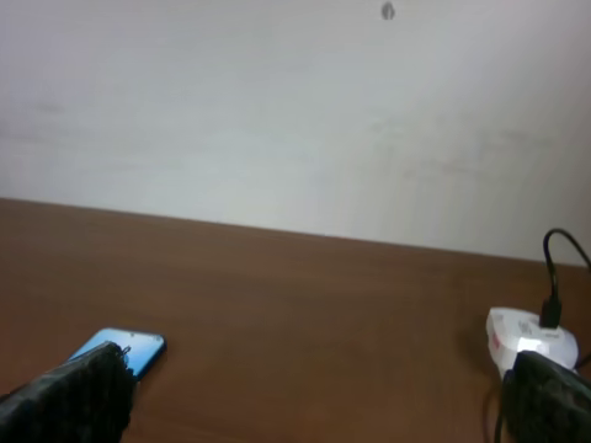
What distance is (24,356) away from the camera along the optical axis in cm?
39.4

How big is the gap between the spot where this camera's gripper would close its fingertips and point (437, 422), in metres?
0.294

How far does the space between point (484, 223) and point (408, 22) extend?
31.2cm

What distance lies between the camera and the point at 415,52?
0.530m

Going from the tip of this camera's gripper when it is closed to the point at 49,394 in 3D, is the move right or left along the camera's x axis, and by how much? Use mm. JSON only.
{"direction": "left", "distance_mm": 49}

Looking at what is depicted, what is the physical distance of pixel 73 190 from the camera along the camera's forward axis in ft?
2.376

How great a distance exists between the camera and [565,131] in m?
0.523

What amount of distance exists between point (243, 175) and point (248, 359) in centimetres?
33.2

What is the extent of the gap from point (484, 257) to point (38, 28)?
768mm

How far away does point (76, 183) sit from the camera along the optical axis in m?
0.718

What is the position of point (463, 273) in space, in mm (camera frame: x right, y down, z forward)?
(242, 75, 558)

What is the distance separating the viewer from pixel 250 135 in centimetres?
62.2

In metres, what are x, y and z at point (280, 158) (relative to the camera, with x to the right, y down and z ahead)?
(-0.023, -0.099, 0.627)

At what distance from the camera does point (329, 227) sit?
2.141 ft

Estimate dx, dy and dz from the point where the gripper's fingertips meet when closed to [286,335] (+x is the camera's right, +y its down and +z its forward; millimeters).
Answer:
(-15, 87, 335)

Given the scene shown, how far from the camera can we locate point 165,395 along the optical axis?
1.158 feet

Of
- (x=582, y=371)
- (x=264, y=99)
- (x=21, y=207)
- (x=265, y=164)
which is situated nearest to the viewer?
(x=582, y=371)

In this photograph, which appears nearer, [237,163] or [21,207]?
[237,163]

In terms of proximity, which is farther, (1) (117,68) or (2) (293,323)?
(1) (117,68)

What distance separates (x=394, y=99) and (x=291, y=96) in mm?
150

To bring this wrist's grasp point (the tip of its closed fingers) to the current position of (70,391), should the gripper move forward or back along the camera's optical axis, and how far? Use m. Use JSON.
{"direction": "back", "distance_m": 0.018}

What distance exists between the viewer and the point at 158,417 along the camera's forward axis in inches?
13.05

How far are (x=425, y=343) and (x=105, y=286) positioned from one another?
1.266ft

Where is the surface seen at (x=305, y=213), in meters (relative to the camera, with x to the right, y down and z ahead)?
(0.018, -0.013, 0.653)

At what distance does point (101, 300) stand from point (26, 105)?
16.12 inches

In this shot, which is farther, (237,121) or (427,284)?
(237,121)

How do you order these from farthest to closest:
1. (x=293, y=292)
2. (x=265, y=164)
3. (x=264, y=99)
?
(x=265, y=164) > (x=264, y=99) > (x=293, y=292)
